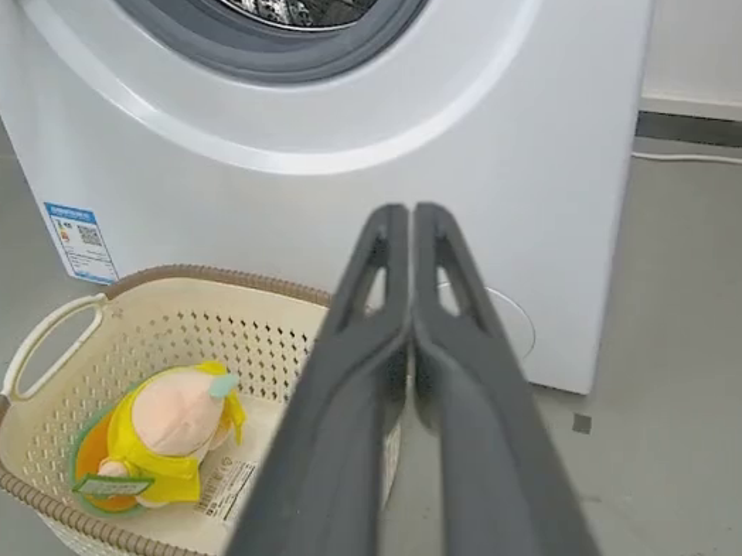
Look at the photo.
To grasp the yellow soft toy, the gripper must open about 3.8 inches.
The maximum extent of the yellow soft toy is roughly 5.7 inches.
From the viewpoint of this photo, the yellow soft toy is 20.4 inches away.
